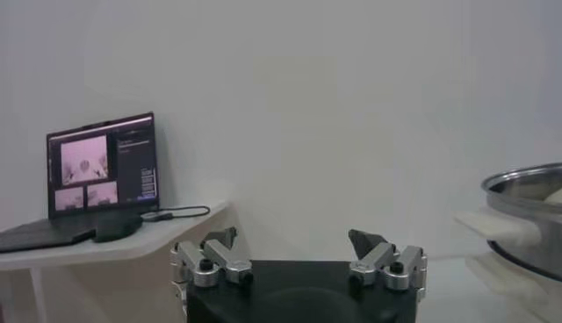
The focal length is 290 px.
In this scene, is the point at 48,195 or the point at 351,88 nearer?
the point at 351,88

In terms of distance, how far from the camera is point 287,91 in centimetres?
72.1

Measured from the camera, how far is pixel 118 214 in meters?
0.537

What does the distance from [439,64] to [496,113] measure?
0.526 ft

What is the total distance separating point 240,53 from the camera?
749 millimetres

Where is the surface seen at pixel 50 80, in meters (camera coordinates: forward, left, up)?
(0.898, 0.729, 0.259)

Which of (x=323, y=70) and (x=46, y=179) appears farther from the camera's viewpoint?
(x=46, y=179)

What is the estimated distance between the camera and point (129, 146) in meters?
0.792

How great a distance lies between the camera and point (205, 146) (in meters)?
0.778

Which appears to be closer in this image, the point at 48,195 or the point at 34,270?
the point at 48,195

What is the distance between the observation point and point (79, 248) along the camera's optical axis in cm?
47.5

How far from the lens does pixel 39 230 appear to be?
0.653 meters

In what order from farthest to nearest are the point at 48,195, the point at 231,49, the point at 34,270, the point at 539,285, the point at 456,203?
the point at 34,270, the point at 48,195, the point at 231,49, the point at 456,203, the point at 539,285

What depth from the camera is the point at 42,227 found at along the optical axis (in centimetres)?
69.1

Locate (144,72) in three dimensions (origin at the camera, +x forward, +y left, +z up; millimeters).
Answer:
(819, 393, 257)

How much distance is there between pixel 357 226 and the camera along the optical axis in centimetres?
69.0

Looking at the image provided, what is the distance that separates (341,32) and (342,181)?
355 mm

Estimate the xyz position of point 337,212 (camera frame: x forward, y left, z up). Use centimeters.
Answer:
(70.0, -13.4, -12.1)

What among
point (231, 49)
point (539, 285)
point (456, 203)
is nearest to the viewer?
point (539, 285)

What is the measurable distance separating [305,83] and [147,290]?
28.86 inches

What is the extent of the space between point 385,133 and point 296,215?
0.290 metres

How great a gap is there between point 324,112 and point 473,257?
0.436 m

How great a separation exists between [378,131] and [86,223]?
0.686 metres
